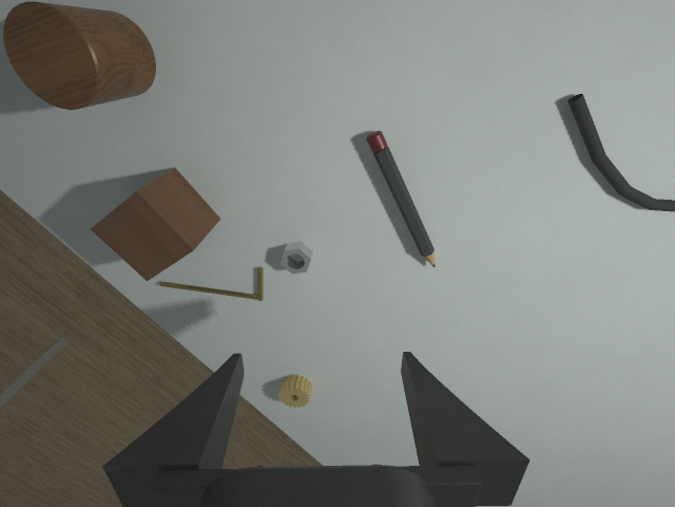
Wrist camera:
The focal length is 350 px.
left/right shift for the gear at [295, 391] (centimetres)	left by 3
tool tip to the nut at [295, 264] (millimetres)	98
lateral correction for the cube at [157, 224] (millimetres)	left by 93
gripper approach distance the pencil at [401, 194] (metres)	0.08
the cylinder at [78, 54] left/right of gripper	left
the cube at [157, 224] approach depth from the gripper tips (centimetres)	6
